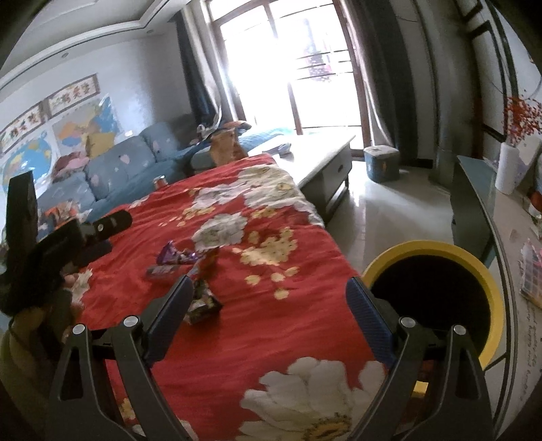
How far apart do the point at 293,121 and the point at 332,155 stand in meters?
1.49

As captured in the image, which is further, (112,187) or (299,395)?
(112,187)

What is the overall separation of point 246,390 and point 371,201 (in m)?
1.46

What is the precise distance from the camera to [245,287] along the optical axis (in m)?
0.25

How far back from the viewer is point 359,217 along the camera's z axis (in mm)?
1249

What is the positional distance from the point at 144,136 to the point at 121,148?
0.39 meters

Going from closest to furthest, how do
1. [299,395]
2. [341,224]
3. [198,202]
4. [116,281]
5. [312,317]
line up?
[299,395] → [312,317] → [116,281] → [198,202] → [341,224]

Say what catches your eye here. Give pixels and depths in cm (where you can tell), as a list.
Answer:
- blue box (381, 163): 142.1 cm
- sideboard (474, 203)
- dark wrapper (203, 304): 22.7 cm
- grey coffee table (321, 159): 103.4 cm
- blue sofa (118, 166): 197.8 cm
- purple wrapper (176, 254): 30.9 cm

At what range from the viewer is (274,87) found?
2.14 meters

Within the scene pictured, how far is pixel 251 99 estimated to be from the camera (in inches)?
94.14

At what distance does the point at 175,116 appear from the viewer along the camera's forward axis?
2.74 m

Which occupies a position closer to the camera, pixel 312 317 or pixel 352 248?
pixel 312 317

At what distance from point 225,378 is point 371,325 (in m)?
0.15

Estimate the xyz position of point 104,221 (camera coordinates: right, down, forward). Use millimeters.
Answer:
(-137, -1, 132)

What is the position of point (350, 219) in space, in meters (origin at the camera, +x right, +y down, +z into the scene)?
(0.519, -0.023, 1.259)

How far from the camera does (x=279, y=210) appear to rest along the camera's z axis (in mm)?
371

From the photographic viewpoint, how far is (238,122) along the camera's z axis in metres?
2.40

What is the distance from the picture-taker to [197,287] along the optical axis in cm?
25.4
